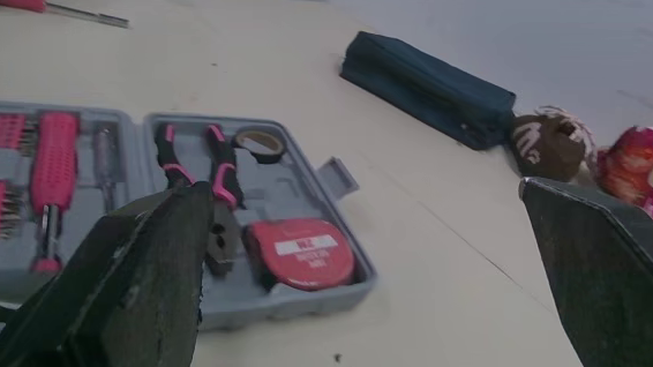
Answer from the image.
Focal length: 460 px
the tape measure located at (304, 254) est. width	0.06 meters
the tool case located at (283, 191) distance to camera	0.34 meters
the pliers located at (224, 177) depth (from camera)	0.31 meters
